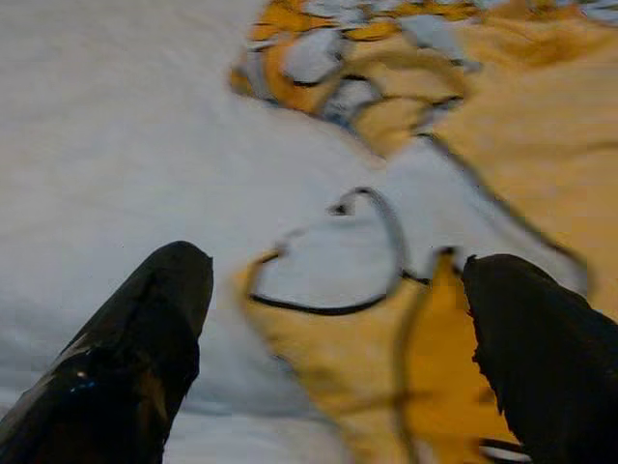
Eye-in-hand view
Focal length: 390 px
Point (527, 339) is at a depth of 0.08 m.
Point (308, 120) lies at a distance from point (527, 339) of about 0.41 m.
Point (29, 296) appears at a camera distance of 0.32 m.
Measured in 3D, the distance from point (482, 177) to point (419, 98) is 0.12 m.
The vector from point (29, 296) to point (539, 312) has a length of 0.37 m.
